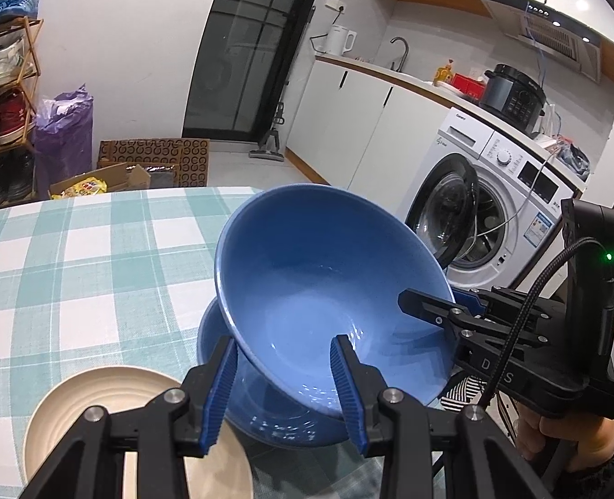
Distance, the spot at x=309, y=480 to the spot at x=305, y=57, in metres? Roughly is fine.
Answer:
2.18 m.
Depth estimate for the spot at x=136, y=60, please. [metres] Roughly is fine.
Answer:
0.74 m.
How far off is the spot at x=305, y=57 from whoever took this picture, in metres? Roughly is fine.
Answer:
1.67 m.
